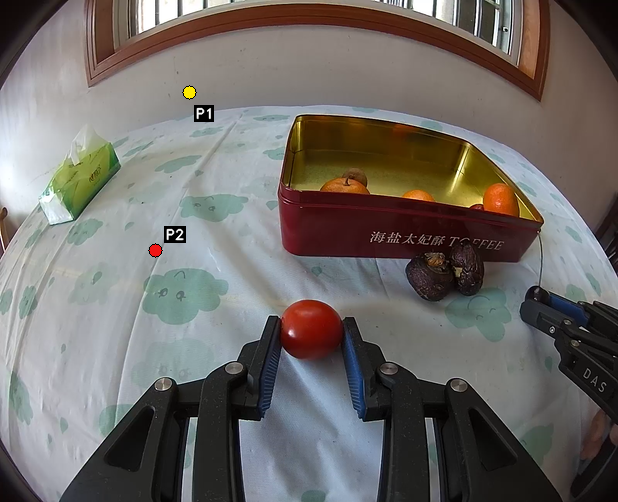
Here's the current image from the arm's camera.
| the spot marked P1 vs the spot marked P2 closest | the spot marked P2 |
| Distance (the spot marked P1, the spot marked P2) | 60 centimetres |
